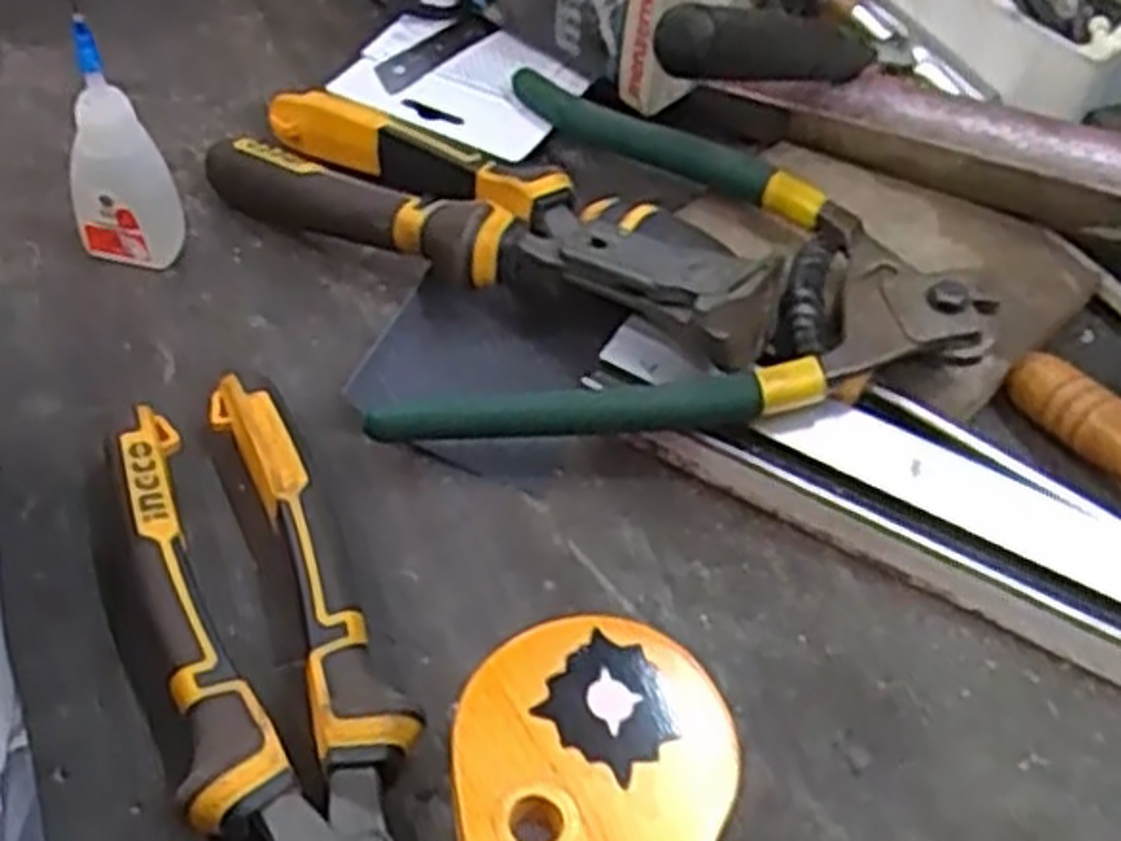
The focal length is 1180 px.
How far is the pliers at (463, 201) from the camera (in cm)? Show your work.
Edge pixels: (238, 138), (768, 305)
Actual size across the line of sight ~ 18.5 cm
Size in pixels = sqrt((768 - 238)**2 + (305 - 138)**2) = 556 px
Depth = focal length * actual size / size in pixels = 1180 * 18.5 / 556 = 39.3 cm
